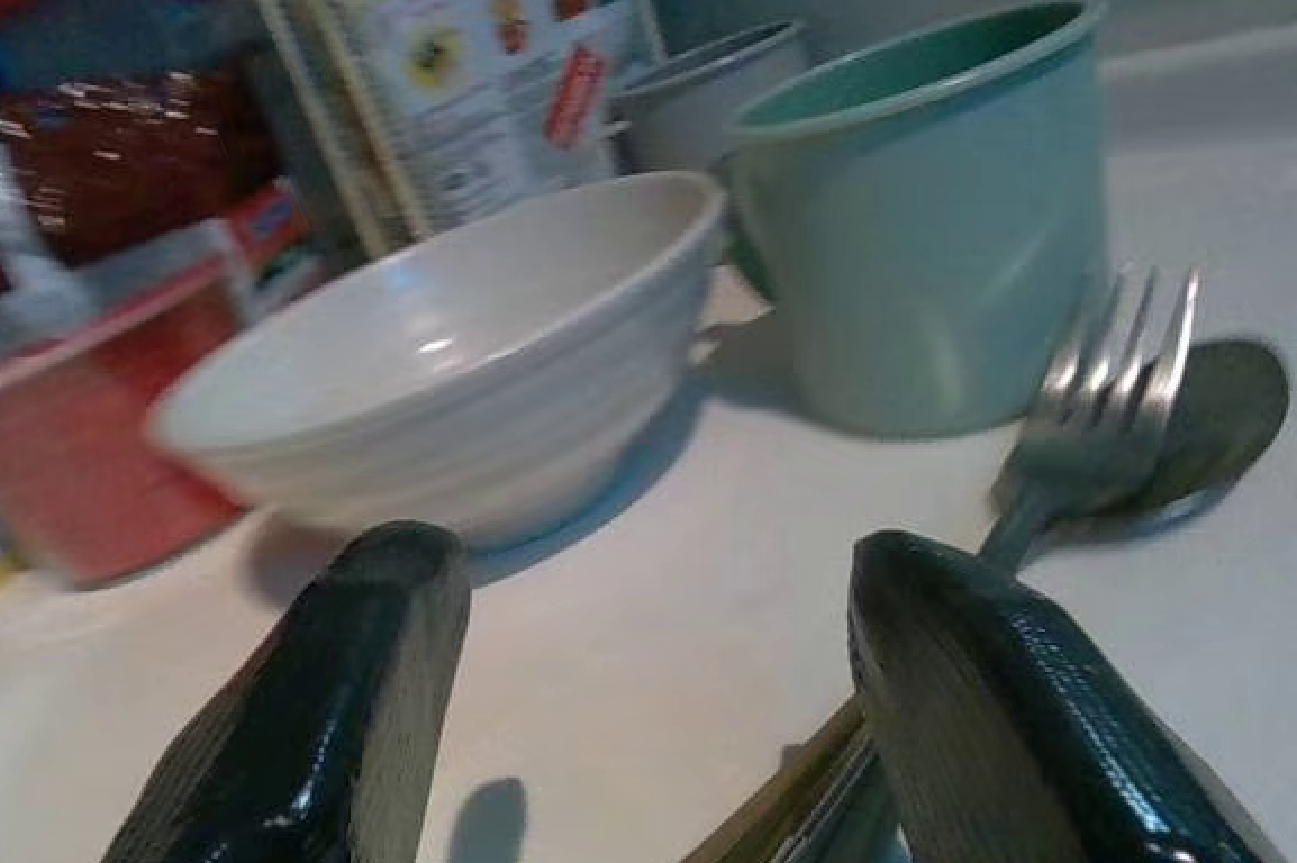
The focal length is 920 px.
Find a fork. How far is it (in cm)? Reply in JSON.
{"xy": [1089, 441], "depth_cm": 18.7}
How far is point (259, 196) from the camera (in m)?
0.421
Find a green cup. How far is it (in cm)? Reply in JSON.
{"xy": [915, 183], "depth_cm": 19.5}
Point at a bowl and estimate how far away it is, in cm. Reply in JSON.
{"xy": [466, 385], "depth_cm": 18.3}
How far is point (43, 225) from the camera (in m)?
0.391
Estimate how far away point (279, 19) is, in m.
0.385
